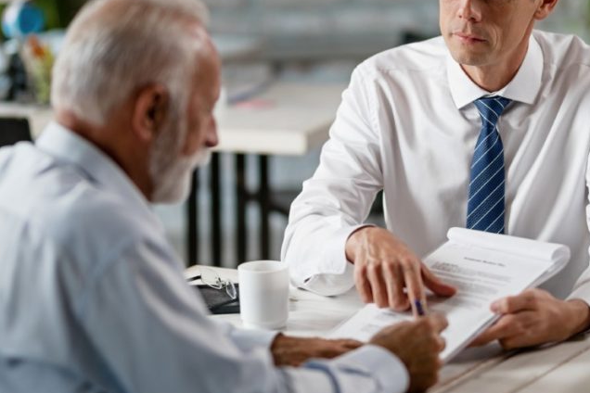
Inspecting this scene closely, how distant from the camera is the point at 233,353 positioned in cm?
135

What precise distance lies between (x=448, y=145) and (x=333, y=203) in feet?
0.82

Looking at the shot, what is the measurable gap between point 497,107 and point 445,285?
1.71 ft

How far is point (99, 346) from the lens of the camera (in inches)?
51.8

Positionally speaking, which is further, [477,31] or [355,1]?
[355,1]

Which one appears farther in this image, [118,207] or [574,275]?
[574,275]

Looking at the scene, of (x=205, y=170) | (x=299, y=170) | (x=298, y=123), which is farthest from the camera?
(x=299, y=170)

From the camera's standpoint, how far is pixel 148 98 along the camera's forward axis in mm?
1384

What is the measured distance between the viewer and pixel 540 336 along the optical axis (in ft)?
5.60

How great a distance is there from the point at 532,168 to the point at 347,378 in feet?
2.77

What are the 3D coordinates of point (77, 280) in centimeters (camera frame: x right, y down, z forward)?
(-23, 9, 132)

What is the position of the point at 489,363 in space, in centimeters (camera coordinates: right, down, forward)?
(26, 23, 167)

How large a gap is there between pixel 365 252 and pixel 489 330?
0.86ft

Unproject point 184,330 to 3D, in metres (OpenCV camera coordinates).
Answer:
(-0.12, 0.14, 1.32)

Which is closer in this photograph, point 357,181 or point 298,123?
point 357,181

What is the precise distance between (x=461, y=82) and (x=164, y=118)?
37.5 inches

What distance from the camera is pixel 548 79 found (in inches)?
87.4

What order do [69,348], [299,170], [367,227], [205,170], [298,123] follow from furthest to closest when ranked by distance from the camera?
[299,170] → [205,170] → [298,123] → [367,227] → [69,348]

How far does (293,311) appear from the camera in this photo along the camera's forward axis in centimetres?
192

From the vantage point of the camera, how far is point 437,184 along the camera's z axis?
2254 millimetres

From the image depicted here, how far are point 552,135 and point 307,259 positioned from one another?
1.69 ft

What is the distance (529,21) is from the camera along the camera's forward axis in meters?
2.19

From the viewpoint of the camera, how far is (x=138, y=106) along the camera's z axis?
4.54 feet
